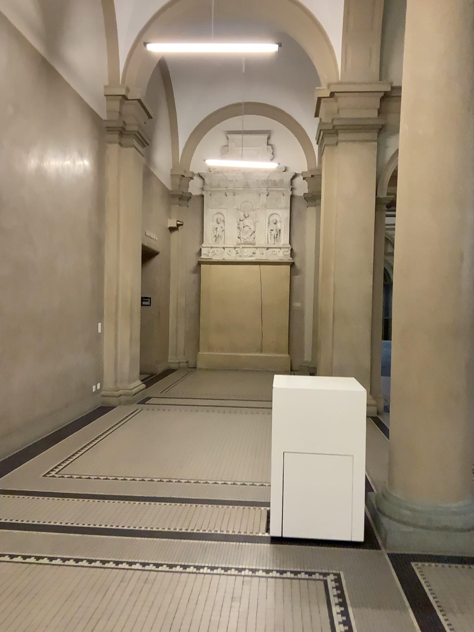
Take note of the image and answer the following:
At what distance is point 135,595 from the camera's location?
2.73 meters

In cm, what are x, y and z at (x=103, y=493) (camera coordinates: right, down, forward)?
(-106, 141, 413)

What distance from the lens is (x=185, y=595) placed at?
8.98 feet

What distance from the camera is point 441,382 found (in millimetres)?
3361

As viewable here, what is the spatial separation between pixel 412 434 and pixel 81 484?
265 cm

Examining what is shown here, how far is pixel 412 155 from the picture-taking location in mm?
3432

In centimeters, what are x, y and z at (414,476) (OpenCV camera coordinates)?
(117, 107, 347)

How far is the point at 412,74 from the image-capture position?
11.4 feet

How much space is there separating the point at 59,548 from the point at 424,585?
2143 millimetres

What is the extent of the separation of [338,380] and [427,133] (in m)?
1.71

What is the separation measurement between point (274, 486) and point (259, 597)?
0.78 meters

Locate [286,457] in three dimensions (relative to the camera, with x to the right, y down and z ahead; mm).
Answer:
(313, 922, 3400)

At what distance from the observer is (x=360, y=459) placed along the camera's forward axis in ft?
11.0

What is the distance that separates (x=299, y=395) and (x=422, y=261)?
1.18 meters

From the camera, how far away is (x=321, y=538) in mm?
3369

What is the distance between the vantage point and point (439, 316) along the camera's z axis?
336 cm

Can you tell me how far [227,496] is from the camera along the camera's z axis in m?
4.16
